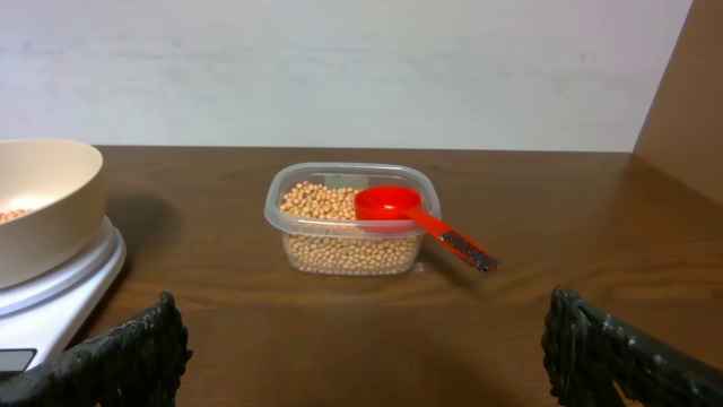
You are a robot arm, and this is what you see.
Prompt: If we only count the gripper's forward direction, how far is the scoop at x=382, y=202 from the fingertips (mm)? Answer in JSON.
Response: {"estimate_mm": 261}

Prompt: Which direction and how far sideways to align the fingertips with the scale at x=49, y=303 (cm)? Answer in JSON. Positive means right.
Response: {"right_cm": -23.9}

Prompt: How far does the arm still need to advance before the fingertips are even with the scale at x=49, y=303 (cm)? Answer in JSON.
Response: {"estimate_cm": 14.8}

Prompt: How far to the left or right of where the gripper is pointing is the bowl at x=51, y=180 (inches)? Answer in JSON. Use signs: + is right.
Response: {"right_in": -11.7}

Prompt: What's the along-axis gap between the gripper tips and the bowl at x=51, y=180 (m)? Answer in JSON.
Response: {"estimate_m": 0.253}

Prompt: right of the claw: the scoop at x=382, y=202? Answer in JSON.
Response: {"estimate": true}

